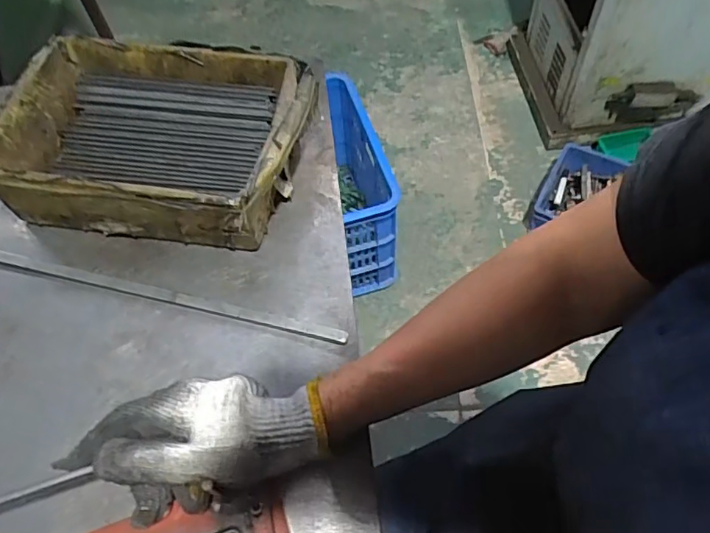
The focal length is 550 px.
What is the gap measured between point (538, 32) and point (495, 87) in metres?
0.182

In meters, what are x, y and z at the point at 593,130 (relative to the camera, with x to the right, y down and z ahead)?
(0.614, -0.349, 1.390)

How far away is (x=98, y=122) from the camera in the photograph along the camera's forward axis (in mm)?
539

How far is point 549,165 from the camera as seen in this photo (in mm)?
1417

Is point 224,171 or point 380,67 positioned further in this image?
point 380,67

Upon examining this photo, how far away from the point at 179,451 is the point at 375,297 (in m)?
0.935

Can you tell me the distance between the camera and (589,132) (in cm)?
139.2

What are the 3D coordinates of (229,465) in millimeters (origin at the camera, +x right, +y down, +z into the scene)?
(-75, 120, 334)

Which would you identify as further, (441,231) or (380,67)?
(380,67)

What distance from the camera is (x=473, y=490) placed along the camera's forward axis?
0.441 meters

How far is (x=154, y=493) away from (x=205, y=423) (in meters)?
0.065

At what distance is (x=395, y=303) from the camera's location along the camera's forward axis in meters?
1.243

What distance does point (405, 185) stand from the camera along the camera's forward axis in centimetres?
141.1

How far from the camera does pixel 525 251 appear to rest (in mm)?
350

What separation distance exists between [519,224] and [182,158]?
990 millimetres

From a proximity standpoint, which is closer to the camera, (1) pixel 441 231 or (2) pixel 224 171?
(2) pixel 224 171

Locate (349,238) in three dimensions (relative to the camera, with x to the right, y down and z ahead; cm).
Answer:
(-0.9, -5.6, 108.6)

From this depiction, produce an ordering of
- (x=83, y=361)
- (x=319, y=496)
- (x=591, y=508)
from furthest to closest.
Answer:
(x=83, y=361) > (x=319, y=496) > (x=591, y=508)

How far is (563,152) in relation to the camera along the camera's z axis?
1.323 m

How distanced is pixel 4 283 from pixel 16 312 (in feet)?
0.108

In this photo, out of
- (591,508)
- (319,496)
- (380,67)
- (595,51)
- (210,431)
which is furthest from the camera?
(380,67)

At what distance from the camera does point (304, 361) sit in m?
0.436

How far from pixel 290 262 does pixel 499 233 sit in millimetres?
947
